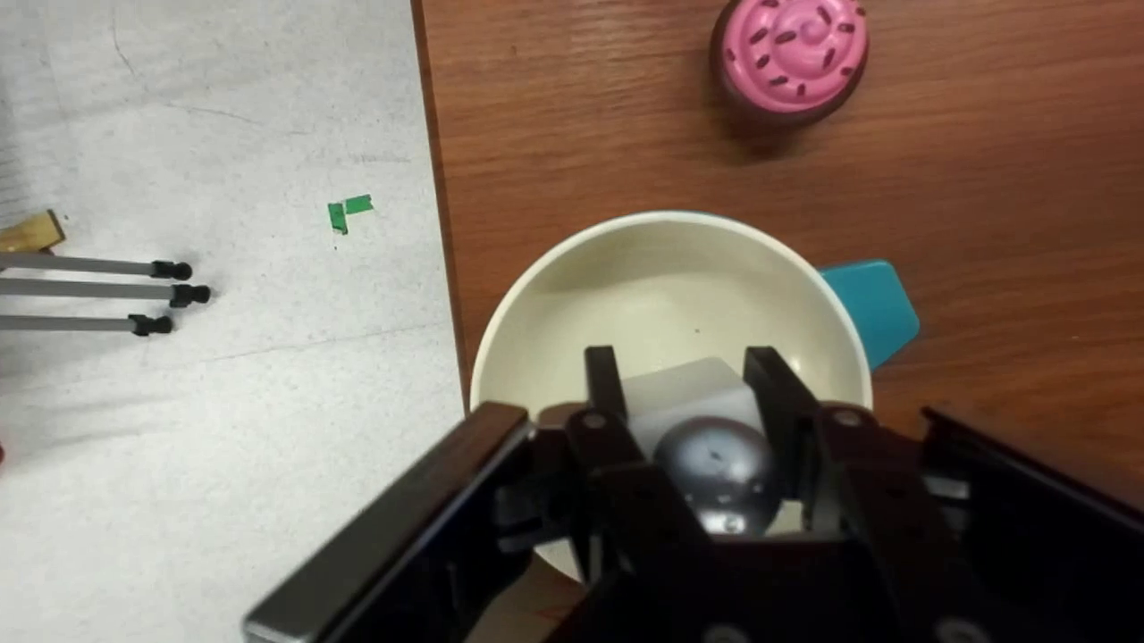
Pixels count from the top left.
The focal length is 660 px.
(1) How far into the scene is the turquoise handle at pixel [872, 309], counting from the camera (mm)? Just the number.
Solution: 198
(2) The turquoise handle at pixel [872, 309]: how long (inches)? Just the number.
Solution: 1.2
